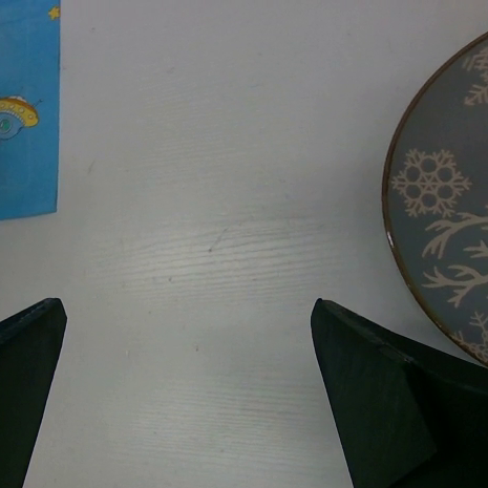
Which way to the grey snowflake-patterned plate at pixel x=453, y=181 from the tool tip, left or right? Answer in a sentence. To center on the grey snowflake-patterned plate at pixel x=453, y=181, the arm must translate right.
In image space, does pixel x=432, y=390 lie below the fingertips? Yes.
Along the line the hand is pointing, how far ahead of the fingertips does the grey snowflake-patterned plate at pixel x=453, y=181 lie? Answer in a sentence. Looking down the gripper's axis, the fingertips are behind the grey snowflake-patterned plate at pixel x=453, y=181 by 10.3 centimetres.
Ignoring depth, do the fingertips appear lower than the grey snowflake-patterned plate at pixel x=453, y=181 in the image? Yes.
